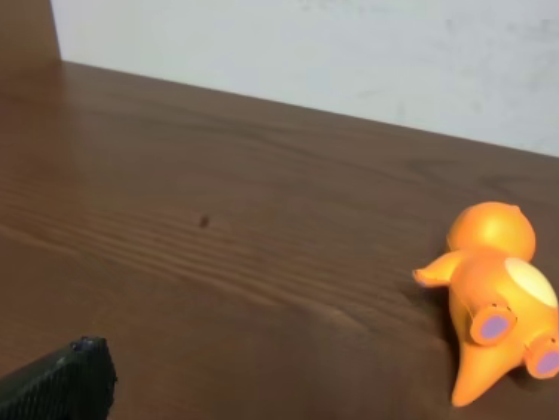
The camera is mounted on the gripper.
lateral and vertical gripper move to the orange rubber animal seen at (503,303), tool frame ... 9.5 cm right, 10.1 cm down
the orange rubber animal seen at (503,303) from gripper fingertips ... 20.0 cm
